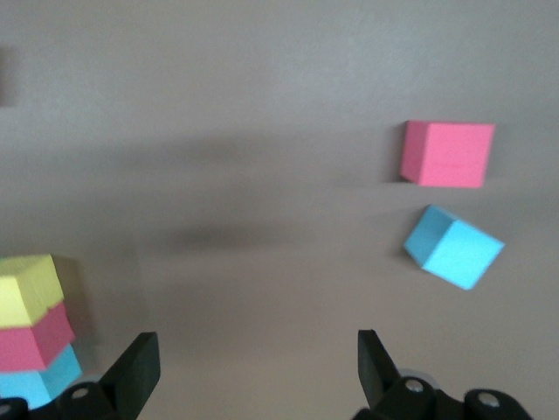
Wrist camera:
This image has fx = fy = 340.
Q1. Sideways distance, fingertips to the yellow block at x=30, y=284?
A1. Should be 283 mm left.

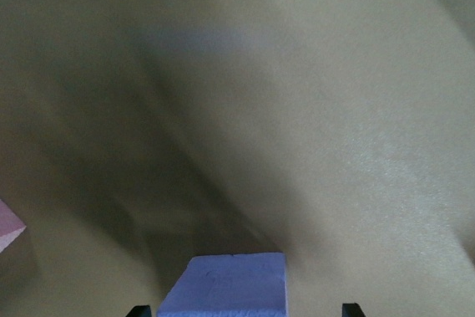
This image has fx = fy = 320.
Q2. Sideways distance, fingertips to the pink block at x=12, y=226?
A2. Should be 146 mm left.

